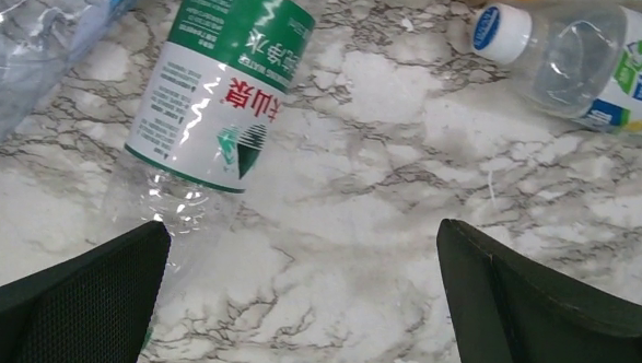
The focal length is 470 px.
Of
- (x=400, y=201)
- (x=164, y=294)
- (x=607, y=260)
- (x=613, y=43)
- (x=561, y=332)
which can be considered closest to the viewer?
(x=561, y=332)

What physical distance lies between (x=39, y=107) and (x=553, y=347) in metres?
0.261

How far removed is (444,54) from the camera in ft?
0.957

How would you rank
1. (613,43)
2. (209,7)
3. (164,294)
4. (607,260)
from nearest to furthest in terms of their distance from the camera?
(209,7), (613,43), (164,294), (607,260)

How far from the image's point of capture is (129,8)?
9.05 inches

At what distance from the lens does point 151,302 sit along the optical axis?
0.450 feet

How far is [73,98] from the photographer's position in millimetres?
251

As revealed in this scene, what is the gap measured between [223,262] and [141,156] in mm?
98

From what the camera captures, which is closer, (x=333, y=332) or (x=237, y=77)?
(x=237, y=77)

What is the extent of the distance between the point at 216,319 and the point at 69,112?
146 millimetres

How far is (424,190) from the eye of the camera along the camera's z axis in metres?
0.306

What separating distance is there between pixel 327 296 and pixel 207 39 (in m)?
0.177

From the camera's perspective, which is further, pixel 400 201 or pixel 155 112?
pixel 400 201

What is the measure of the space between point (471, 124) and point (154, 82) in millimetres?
195

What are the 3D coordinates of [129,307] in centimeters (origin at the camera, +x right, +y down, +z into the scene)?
(-4.9, 3.2, 12.1)

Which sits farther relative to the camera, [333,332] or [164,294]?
[333,332]

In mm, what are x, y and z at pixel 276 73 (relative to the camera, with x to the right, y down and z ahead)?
(-21, -50, 217)

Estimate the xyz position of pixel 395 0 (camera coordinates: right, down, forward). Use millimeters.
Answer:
(44, -108, 279)

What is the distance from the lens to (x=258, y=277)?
29.2 centimetres

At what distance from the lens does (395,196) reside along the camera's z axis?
30.2cm

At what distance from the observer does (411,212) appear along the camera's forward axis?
30.7 centimetres

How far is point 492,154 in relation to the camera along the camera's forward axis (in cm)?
31.2

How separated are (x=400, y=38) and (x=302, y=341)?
0.200 meters
